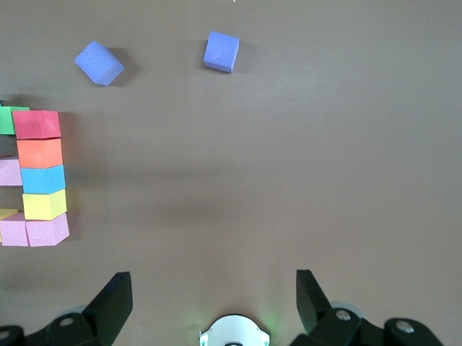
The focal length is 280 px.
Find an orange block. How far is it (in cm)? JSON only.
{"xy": [37, 153], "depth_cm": 60.9}
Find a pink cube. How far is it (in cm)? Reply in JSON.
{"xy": [45, 233], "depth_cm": 64.3}
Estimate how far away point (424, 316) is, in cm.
74.2
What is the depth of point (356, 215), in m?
0.691
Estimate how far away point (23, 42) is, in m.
0.621
